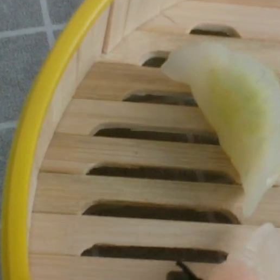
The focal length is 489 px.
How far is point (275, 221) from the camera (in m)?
0.17
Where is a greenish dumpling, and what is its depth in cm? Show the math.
Location: (239, 121)
Edges: (203, 42), (278, 176)
Apparent size = sqrt((278 - 203)**2 + (176 - 42)**2) = 154 px
Real size ~ 5.2 cm
Depth = focal length * real size / apparent size = 489 * 5.2 / 154 = 16.5 cm
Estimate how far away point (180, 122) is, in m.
0.17
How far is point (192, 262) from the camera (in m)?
0.17
